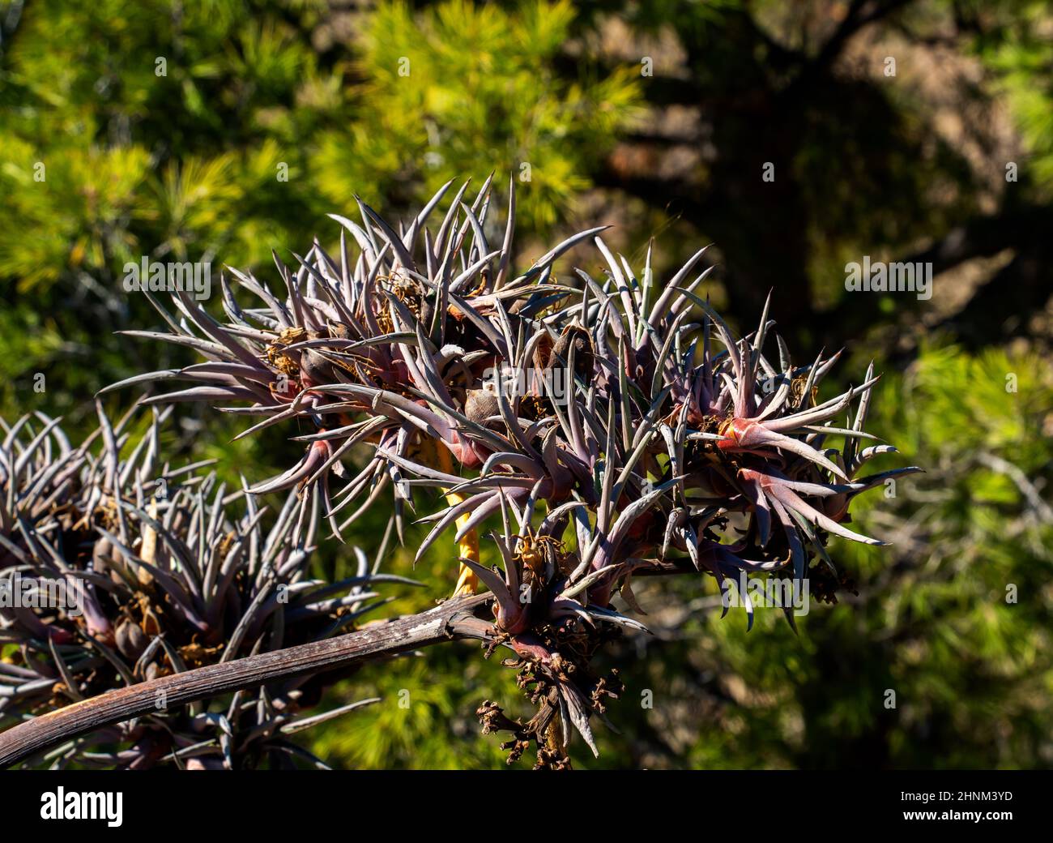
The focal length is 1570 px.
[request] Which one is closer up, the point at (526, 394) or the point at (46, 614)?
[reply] the point at (526, 394)
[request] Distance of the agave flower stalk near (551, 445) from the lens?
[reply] 72.7 cm
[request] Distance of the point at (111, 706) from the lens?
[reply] 77.0 cm
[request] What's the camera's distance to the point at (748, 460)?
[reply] 75.0 cm
